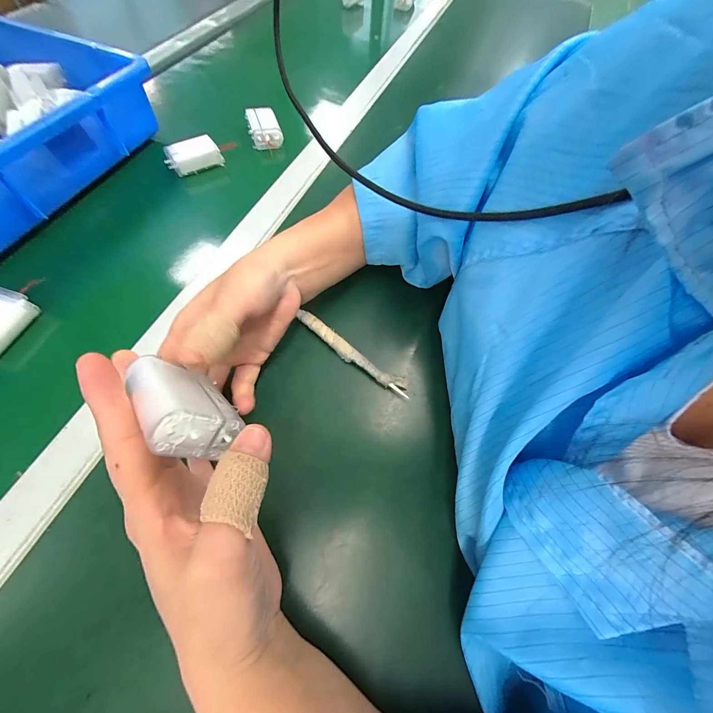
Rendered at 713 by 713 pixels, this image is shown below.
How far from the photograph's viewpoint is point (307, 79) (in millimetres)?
1129

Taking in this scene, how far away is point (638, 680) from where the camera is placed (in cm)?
11.1

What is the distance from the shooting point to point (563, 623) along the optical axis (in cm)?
13.7

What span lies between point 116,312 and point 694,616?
54.1 cm

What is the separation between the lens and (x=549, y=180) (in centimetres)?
18.3

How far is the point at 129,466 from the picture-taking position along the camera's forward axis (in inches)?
5.36

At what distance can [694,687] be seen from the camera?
0.10 meters

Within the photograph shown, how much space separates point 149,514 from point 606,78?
30.6cm

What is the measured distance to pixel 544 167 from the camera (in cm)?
18.3

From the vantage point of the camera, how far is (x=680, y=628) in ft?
0.36

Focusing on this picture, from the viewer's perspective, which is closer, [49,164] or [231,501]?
[231,501]

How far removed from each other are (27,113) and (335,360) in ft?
1.23

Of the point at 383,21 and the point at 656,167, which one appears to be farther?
the point at 383,21

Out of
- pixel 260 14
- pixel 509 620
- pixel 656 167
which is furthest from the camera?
pixel 260 14

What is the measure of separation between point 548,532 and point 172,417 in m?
0.17

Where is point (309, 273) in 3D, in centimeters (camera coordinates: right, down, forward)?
(-3.8, -6.6, 24.6)

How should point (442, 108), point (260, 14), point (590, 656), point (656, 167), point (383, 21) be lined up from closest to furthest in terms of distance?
point (656, 167) < point (590, 656) < point (442, 108) < point (260, 14) < point (383, 21)

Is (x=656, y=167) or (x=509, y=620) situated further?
(x=509, y=620)

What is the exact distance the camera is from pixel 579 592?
0.13 m

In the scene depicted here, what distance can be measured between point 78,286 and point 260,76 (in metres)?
0.84

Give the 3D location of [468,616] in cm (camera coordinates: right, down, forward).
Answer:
(6.1, 14.1, 16.9)

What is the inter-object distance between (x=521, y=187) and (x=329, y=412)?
0.692 feet

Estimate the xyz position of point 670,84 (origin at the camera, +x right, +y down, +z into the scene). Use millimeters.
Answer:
(144, -125, 143)
